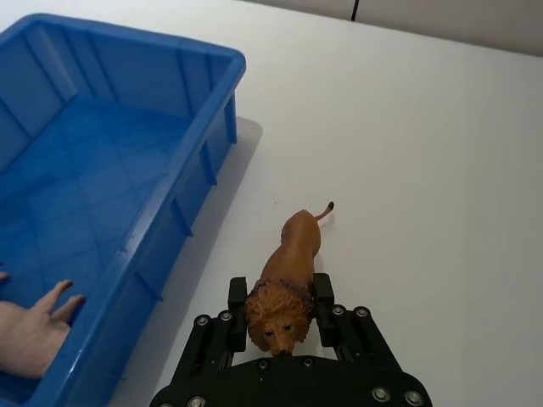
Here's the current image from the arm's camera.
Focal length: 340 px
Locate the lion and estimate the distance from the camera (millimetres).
(293, 254), 174 millimetres

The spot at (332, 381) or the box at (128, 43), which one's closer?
the spot at (332, 381)

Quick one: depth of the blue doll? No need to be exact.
I can't find the blue doll in this picture.

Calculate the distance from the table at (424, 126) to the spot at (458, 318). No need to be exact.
173 millimetres

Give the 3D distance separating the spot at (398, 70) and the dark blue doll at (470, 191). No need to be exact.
I can't spot any dark blue doll.

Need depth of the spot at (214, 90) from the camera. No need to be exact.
216 millimetres

